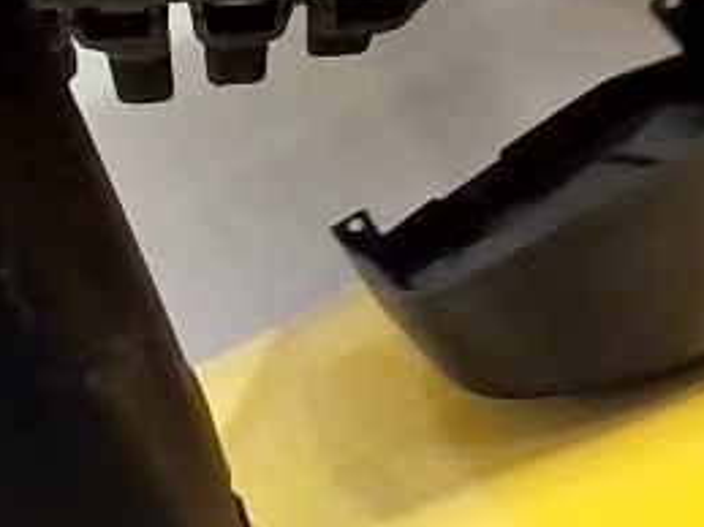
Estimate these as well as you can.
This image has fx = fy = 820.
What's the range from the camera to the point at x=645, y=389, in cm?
17.0 centimeters
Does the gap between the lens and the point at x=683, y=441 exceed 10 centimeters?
yes
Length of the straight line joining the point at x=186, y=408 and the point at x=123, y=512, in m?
0.010 meters
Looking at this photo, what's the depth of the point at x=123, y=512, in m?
0.061 meters
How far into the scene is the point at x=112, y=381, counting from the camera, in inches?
2.3 inches
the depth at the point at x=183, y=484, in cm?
6.5 centimeters
